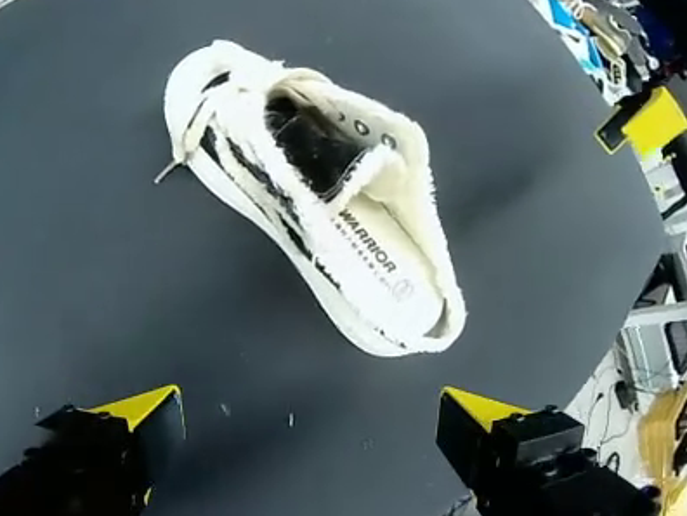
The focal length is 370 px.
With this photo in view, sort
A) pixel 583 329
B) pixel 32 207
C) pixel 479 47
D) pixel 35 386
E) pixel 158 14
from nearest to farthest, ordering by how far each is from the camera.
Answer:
pixel 35 386 → pixel 32 207 → pixel 158 14 → pixel 583 329 → pixel 479 47

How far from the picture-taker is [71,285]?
0.656 feet

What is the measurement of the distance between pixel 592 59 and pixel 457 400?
118.7 centimetres

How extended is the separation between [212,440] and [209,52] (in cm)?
25.9

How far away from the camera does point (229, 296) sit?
0.23 m

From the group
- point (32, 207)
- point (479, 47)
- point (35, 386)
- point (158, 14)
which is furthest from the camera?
point (479, 47)

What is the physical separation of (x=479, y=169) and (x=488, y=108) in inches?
3.31

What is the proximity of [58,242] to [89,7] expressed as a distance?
26.3cm

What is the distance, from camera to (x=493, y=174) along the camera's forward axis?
0.32m

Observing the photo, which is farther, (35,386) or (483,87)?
(483,87)

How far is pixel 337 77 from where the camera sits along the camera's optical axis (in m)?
0.30

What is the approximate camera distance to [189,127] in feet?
0.68

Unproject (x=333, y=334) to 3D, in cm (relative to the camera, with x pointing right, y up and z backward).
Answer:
(-0.6, -5.2, -24.6)

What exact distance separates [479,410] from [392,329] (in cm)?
12.1

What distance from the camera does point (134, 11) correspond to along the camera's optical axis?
25.8cm

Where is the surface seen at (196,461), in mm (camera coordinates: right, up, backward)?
(-94, -134, -201)

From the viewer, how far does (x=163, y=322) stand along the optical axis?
8.48 inches

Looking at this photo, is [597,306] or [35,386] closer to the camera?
[35,386]

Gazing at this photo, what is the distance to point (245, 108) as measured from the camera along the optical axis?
17.8cm

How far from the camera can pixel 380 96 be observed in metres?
0.30

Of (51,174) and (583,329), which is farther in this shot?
(583,329)

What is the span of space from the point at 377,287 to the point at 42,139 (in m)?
0.28

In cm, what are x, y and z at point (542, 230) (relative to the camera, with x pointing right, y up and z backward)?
(19.8, 2.8, -32.7)
